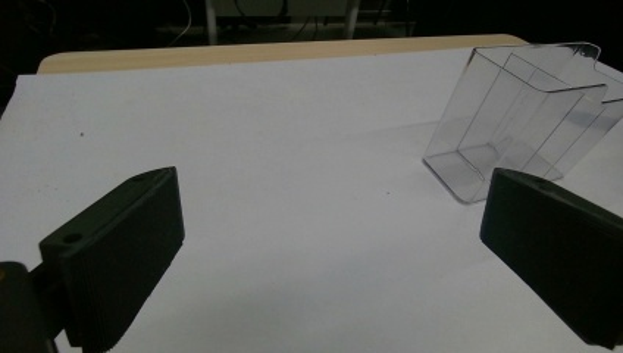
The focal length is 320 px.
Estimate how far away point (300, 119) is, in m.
0.309
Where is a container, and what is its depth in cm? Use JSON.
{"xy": [513, 116], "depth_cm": 20.1}
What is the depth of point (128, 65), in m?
0.380
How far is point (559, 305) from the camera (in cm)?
7.4
